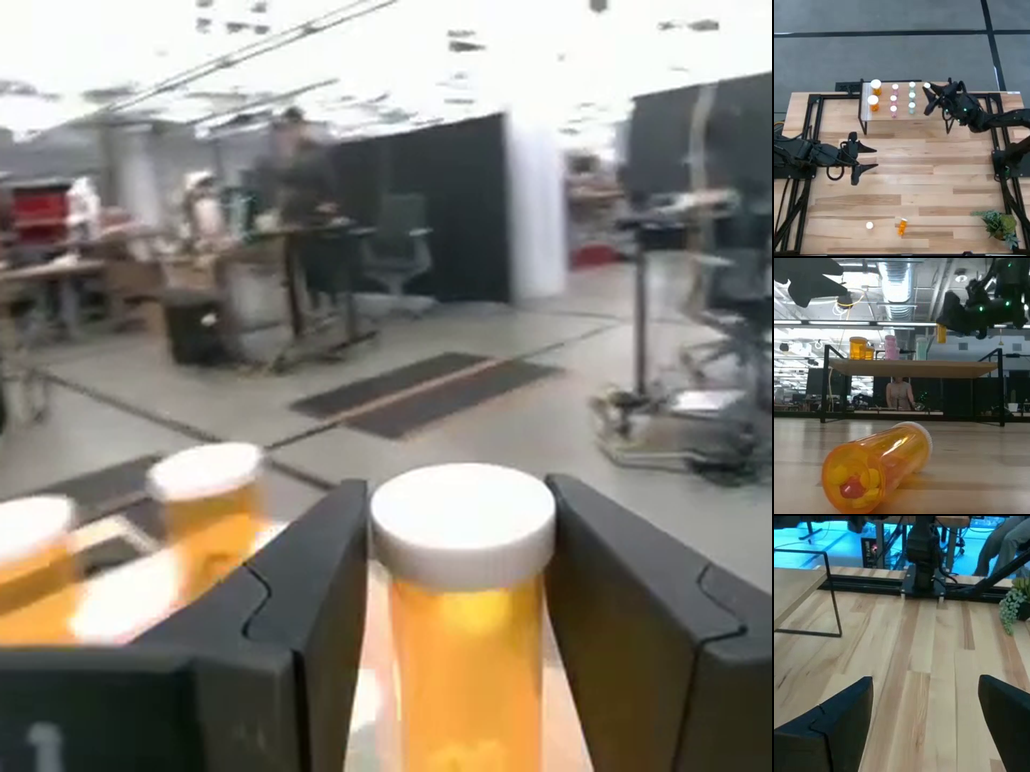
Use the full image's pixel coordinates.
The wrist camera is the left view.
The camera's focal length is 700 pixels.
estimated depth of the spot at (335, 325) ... 5.054m
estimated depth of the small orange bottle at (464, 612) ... 0.092m
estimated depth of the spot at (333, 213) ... 4.751m
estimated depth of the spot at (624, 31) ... 5.267m
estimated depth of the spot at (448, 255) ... 5.817m
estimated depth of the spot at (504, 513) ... 0.093m
